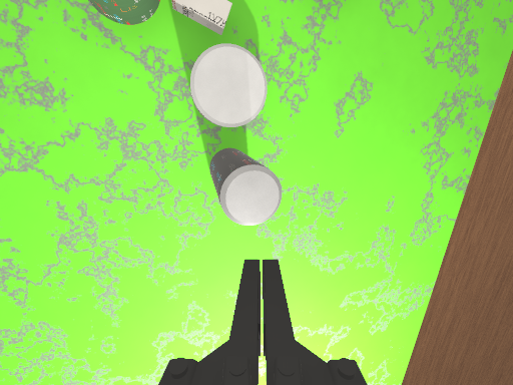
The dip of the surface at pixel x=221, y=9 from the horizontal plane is 0 deg.
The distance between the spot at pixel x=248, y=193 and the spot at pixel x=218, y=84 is 14 cm.
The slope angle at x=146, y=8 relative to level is 90 deg.
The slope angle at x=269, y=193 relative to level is 0 deg.
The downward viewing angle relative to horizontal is 68 deg.
